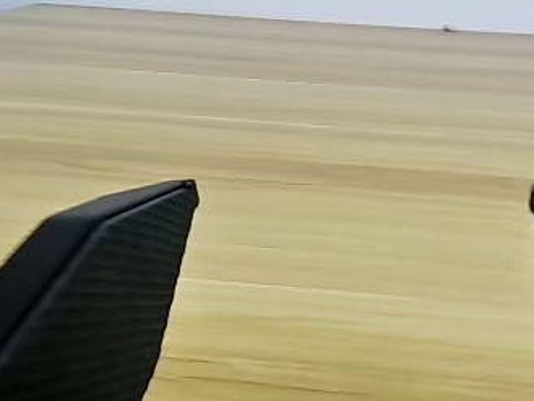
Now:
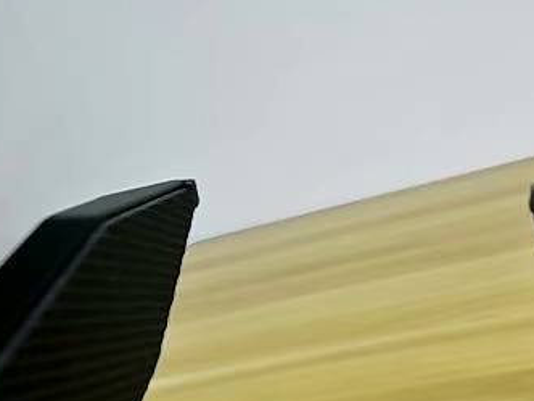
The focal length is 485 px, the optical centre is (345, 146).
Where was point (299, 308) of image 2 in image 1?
[154, 78]
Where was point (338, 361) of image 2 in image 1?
[175, 124]
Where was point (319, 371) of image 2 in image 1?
[151, 126]
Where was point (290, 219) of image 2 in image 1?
[177, 12]
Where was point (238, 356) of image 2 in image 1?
[66, 99]
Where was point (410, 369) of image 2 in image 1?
[248, 144]
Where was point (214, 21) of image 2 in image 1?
out of view
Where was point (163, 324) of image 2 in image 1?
on the gripper
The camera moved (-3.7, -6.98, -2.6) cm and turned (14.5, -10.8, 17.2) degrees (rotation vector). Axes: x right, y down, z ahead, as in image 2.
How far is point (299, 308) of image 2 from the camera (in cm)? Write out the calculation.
Same point in image 1: (154, 78)
Lens distortion: small
Corrected for the turn = (154, 78) rotated by (-14.5, 10.8, -17.2) degrees = (258, 244)
Shift in y = 244 - 308 = -64 px
Pixels from centre = 244 - 146 = 98 px
Depth = (focal length × move down - pixels from centre × move ahead) / shift = (485 × (-6.98) - 98 × (-2.6)) / (-64) = (-3385.3 - (-254.8)) / (-64) = -3130.5 / (-64) = 48.9 cm
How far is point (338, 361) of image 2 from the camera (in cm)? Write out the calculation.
Same point in image 1: (175, 124)
Lens distortion: small
Corrected for the turn = (175, 124) rotated by (-14.5, 10.8, -17.2) degrees = (287, 283)
Shift in y = 283 - 361 = -78 px
Pixels from centre = 283 - 146 = 137 px
Depth = (focal length × move down - pixels from centre × move ahead) / shift = (485 × (-6.98) - 137 × (-2.6)) / (-78) = (-3385.3 - (-356.2)) / (-78) = -3029.1 / (-78) = 38.8 cm
